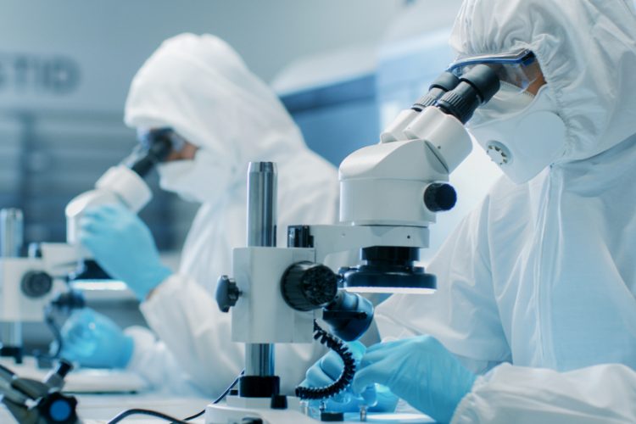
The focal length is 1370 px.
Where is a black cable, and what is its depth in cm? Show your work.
Location: (343, 376)
Opposite edges: (322, 398), (338, 338)
Size in the image = √((338 - 322)² + (398 - 338)²) = 62 px
Actual size ≈ 7.6 cm
Depth = focal length × actual size / size in the image = 1370 × 7.6 / 62 = 167.9 cm
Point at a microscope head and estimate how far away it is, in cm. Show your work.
Location: (410, 181)
Opposite edges: (358, 291), (478, 65)
Size in the image = √((478 - 358)² + (291 - 65)²) = 256 px
Actual size ≈ 29.4 cm
Depth = focal length × actual size / size in the image = 1370 × 29.4 / 256 = 157.3 cm
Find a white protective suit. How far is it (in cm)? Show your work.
Location: (220, 225)
Opposite edges: (214, 395), (225, 44)
Size in the image = √((225 - 214)² + (395 - 44)²) = 351 px
Actual size ≈ 72.6 cm
Depth = focal length × actual size / size in the image = 1370 × 72.6 / 351 = 283.4 cm
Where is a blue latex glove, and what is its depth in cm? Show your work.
Location: (348, 396)
Opposite edges: (313, 365), (393, 410)
Size in the image = √((393 - 313)² + (410 - 365)²) = 92 px
Actual size ≈ 12.0 cm
Depth = focal length × actual size / size in the image = 1370 × 12.0 / 92 = 178.7 cm
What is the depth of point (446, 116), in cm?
158.8
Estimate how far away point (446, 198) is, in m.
1.561
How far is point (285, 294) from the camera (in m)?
1.584
